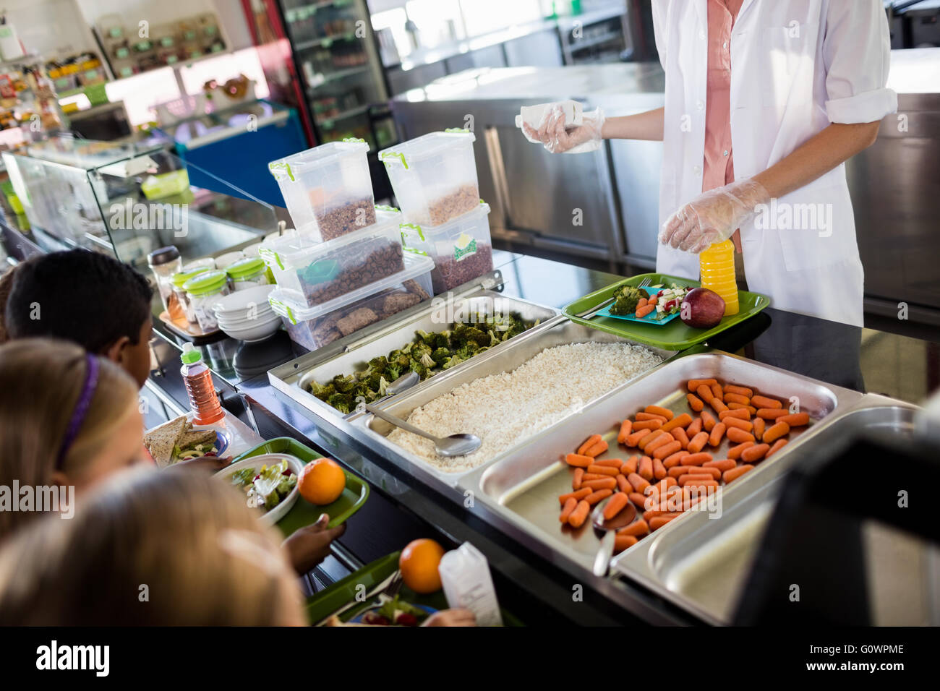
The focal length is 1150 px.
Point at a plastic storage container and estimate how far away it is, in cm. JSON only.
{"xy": [354, 305], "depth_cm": 203.2}
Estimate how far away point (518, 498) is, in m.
1.49
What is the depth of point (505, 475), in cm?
149.3
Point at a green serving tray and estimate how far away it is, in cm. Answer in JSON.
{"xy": [369, 582], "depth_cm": 136.4}
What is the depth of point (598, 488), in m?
1.45
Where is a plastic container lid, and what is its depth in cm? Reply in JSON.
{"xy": [351, 297], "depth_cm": 200.2}
